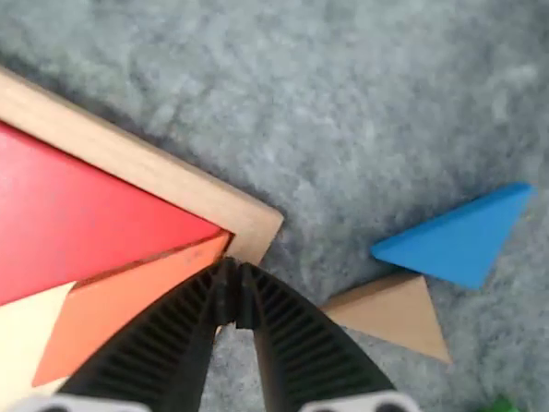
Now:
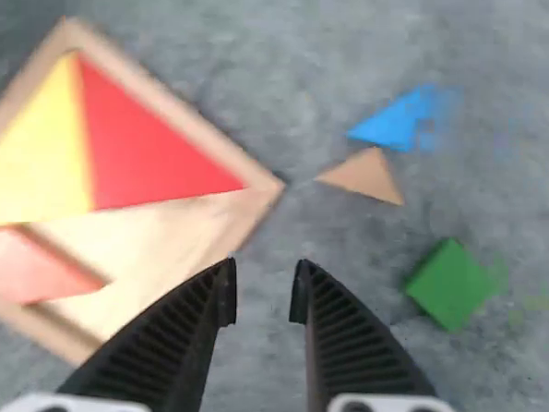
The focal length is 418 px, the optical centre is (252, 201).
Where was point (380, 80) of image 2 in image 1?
[446, 170]
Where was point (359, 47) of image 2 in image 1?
[419, 113]
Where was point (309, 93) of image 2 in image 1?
[325, 185]
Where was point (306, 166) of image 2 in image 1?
[308, 292]
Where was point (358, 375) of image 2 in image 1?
on the gripper
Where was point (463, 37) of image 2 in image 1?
out of view
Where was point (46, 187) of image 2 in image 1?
out of view
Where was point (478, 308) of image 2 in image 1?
out of view
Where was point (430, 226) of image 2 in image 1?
[482, 378]
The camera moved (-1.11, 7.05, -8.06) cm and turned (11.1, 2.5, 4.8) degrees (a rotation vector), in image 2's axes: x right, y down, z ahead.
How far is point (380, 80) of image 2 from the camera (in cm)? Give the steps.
Match in image 1: (446, 170)
Lens distortion: small
With the camera's turn undone = (446, 170) rotated by (-11.1, -2.5, -4.8) degrees = (425, 236)
Shift in y = 236 - 80 = 156 px
Pixels from centre = 236 - 201 = 35 px
Depth = (focal length · move down - pixels from centre · move ahead) / shift = (418 · 7.05 - 35 · (-8.06)) / 156 = (2946.9 - (-282.1)) / 156 = 3229 / 156 = 20.7 cm
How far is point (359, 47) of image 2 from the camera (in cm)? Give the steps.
Match in image 1: (419, 113)
Lens distortion: small
With the camera's turn undone = (419, 113) rotated by (-11.1, -2.5, -4.8) degrees = (390, 184)
Shift in y = 184 - 47 = 137 px
Pixels from centre = 184 - 201 = -17 px
Depth = (focal length · move down - pixels from centre · move ahead) / shift = (418 · 7.05 - (-17) · (-8.06)) / 137 = (2946.9 - 137.02) / 137 = 2809.88 / 137 = 20.5 cm
